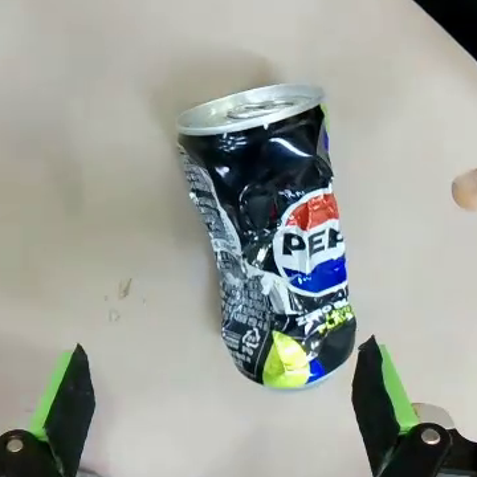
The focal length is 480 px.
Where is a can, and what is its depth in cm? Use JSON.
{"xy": [276, 247], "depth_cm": 15.8}
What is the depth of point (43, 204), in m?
0.17
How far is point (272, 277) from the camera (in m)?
0.17
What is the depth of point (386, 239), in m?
0.22
